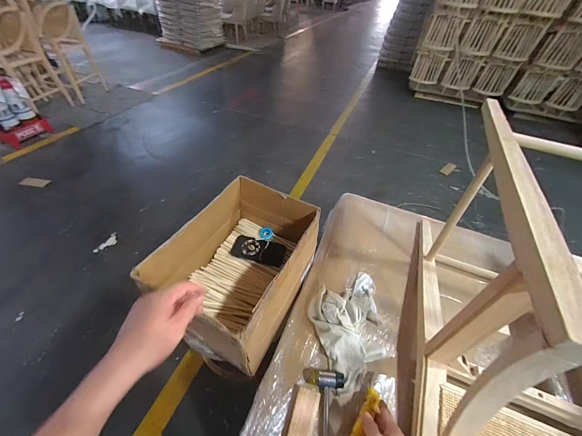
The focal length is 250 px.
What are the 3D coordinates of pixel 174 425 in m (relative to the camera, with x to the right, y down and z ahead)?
(-0.519, 0.929, 1.108)

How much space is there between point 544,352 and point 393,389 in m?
0.435

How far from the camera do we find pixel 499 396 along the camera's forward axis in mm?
344

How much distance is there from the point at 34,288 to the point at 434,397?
2.064 m

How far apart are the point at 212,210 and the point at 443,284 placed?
32.74 inches

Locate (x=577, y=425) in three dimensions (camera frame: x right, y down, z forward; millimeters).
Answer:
(596, 433, 518)

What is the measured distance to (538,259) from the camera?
32.4cm

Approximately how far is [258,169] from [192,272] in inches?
68.96

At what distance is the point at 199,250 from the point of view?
29.59 inches

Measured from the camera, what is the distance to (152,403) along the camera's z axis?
1.158m

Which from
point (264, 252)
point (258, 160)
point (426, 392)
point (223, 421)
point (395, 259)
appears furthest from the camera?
point (258, 160)

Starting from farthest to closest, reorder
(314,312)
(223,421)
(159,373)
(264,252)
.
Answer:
(159,373), (223,421), (264,252), (314,312)

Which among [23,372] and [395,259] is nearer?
[395,259]

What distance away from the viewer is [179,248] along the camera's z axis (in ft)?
2.092

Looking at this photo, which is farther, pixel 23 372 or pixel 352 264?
pixel 23 372

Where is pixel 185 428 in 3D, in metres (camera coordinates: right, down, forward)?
(-0.466, 0.934, 1.100)

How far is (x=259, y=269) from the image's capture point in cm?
77.3

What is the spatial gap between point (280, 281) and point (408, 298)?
45.6cm

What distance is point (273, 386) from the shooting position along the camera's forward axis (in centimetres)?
61.0

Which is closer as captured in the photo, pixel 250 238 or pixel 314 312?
pixel 314 312

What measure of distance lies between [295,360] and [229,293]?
10.08 inches

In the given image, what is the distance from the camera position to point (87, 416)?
258 mm

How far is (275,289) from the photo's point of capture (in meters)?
0.544
